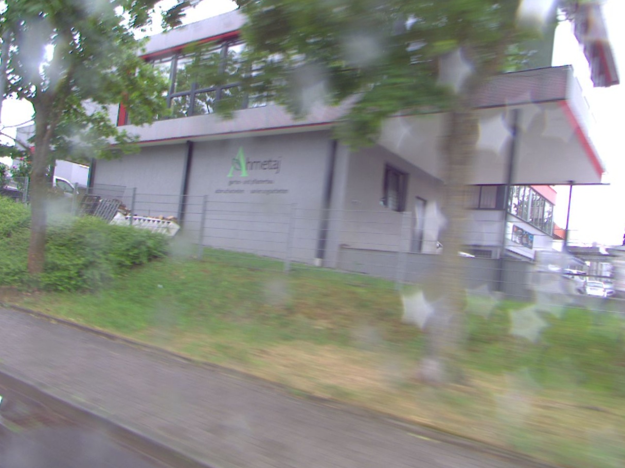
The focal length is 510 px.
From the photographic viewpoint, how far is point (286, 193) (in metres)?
14.2

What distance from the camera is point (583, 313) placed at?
834 centimetres

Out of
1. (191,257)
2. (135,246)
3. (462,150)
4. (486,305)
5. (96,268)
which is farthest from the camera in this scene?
(191,257)

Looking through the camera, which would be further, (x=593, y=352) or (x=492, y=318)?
(x=492, y=318)

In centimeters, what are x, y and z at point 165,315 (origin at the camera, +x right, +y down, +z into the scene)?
(-260, 138, 884)

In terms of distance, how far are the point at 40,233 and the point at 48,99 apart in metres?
2.59

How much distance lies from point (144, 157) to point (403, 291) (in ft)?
39.9

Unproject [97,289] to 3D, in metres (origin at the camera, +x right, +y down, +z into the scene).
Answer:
(-4.56, 1.14, 10.63)

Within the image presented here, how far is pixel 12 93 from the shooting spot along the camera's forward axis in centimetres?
1006

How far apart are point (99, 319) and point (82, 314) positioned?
2.06 feet

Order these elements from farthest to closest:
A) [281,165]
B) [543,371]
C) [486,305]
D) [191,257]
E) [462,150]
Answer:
1. [281,165]
2. [191,257]
3. [486,305]
4. [543,371]
5. [462,150]

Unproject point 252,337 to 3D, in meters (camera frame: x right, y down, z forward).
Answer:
(-0.94, 1.54, 7.76)

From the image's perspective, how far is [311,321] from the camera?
28.0 feet

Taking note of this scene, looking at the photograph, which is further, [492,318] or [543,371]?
[492,318]

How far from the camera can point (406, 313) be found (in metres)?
8.43

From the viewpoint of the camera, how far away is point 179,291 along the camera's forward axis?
10075 mm

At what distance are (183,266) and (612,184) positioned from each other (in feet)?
42.6

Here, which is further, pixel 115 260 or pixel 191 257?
pixel 191 257

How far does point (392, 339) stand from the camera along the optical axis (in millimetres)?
7859

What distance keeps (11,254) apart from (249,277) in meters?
5.81

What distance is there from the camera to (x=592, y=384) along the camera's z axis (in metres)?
6.43

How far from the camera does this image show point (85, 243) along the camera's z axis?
11.6 meters

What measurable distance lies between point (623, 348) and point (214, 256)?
8.63 metres
